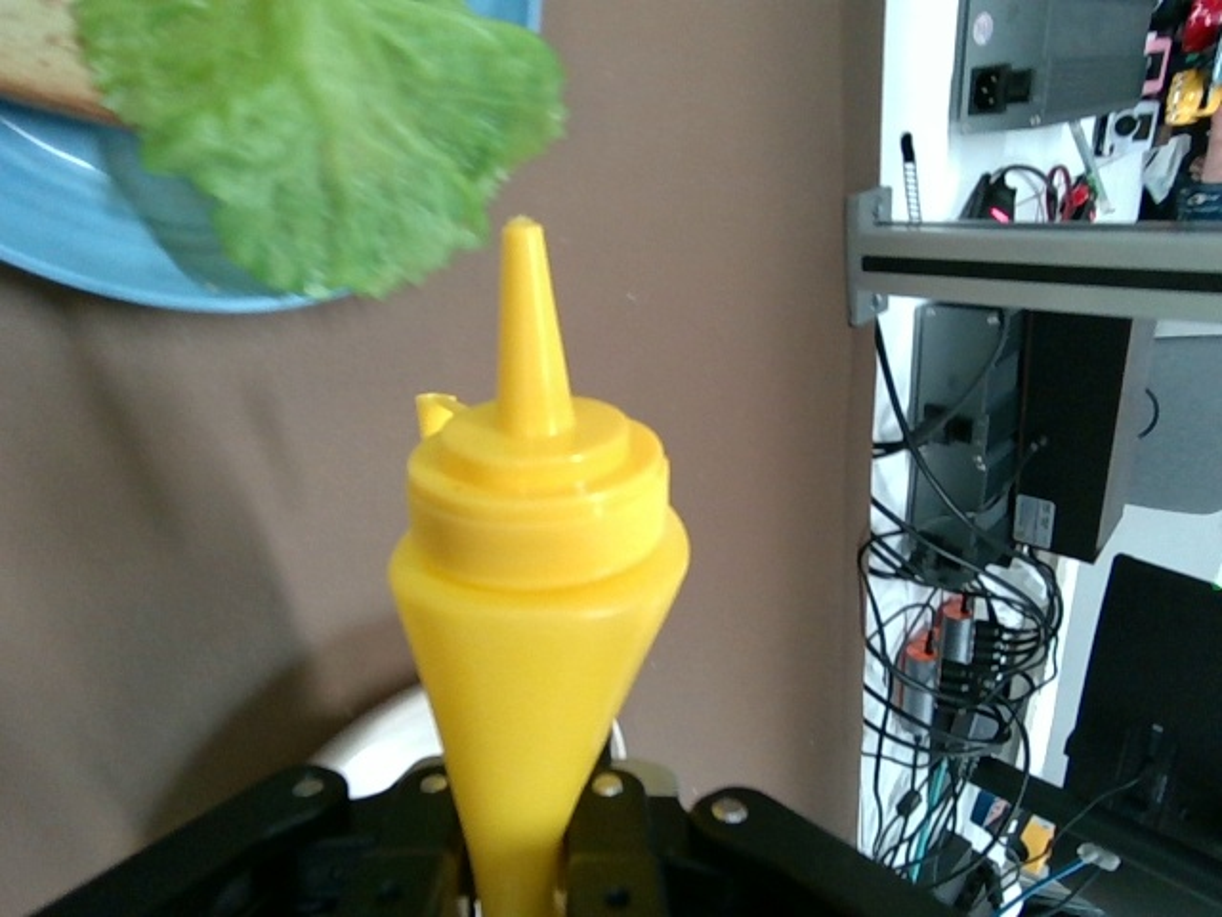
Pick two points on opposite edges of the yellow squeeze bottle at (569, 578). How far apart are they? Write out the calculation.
True size ≈ 3.8 cm
Opposite edges: (397, 548), (673, 596)
Size in pixels = √((673 − 397)² + (596 − 548)²) = 280 px
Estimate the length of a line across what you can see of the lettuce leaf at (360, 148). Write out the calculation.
True size ≈ 11.2 cm
Opposite edges: (142, 148), (545, 148)
Size in pixels = 545 − 142 = 403 px
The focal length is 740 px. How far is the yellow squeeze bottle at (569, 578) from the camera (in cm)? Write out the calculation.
Distance = focal length × true size ÷ size in pixels = 740 × 3.8 ÷ 280 = 10.0 cm
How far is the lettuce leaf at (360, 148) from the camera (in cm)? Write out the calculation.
Distance = focal length × true size ÷ size in pixels = 740 × 11.2 ÷ 403 = 20.6 cm
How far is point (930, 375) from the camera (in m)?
0.564
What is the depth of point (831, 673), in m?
0.583
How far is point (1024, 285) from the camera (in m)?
0.391
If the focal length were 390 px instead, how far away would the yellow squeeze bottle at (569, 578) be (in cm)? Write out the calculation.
Distance = focal length × true size ÷ size in pixels = 390 × 3.8 ÷ 280 = 5.3 cm
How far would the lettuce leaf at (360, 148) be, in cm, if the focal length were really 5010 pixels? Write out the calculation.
Distance = focal length × true size ÷ size in pixels = 5010 × 11.2 ÷ 403 = 139.2 cm
